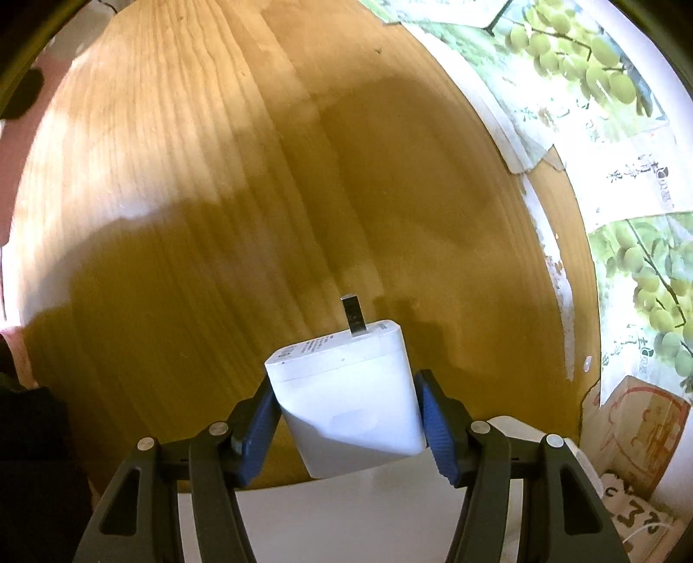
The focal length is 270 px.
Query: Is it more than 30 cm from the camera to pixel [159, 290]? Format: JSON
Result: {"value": false}
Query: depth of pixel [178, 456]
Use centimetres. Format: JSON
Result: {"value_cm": 6.1}
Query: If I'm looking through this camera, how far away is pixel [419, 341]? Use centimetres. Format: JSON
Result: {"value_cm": 13.4}
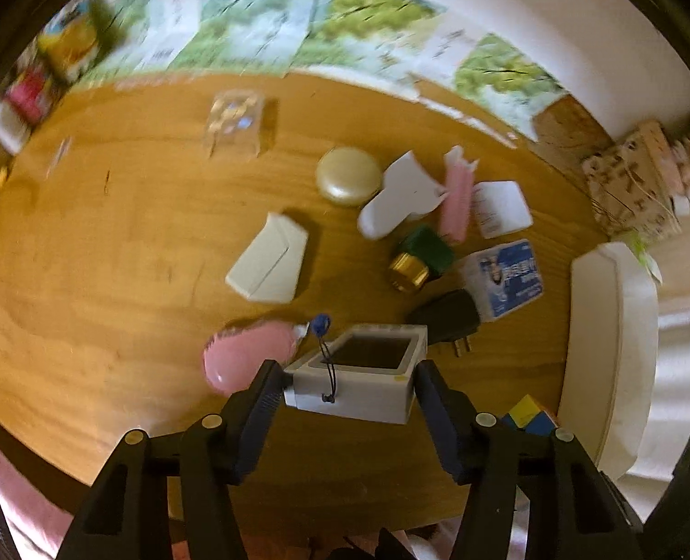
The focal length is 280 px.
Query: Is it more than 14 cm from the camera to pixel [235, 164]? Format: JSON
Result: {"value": true}
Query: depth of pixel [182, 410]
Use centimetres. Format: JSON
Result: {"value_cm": 16.7}
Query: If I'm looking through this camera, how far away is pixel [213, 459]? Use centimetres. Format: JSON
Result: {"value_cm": 6.1}
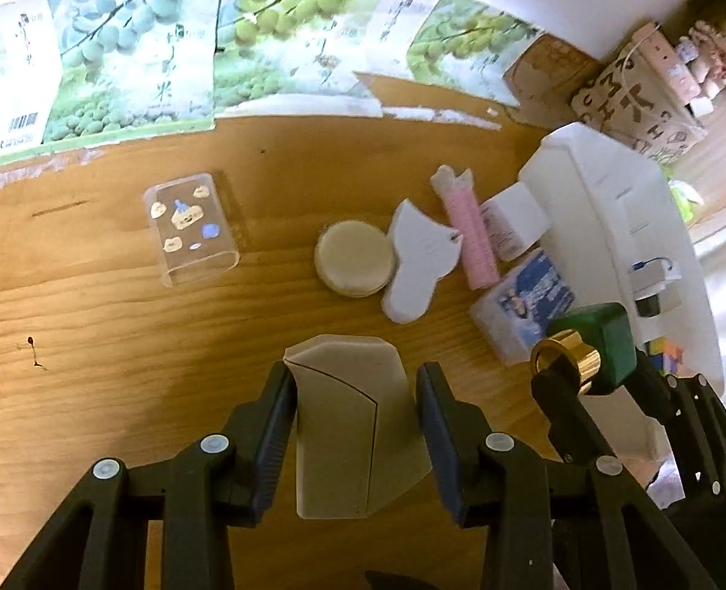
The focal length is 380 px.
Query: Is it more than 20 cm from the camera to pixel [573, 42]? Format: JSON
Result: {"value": true}
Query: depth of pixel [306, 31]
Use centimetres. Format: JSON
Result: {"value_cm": 29.5}
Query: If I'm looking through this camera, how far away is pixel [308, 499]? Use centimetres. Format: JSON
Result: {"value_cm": 10.2}
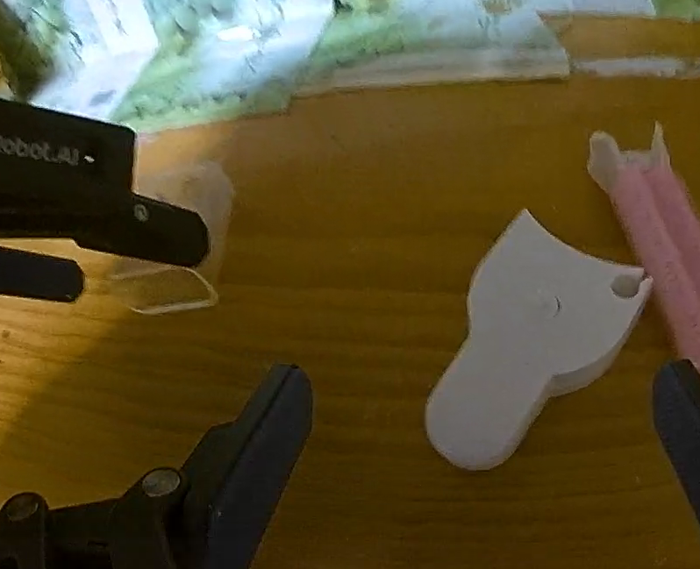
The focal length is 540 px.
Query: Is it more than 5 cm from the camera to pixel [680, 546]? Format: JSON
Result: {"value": true}
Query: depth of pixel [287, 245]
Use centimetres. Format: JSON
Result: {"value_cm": 23.2}
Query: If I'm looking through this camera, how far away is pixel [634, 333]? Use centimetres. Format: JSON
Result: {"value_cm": 16.4}
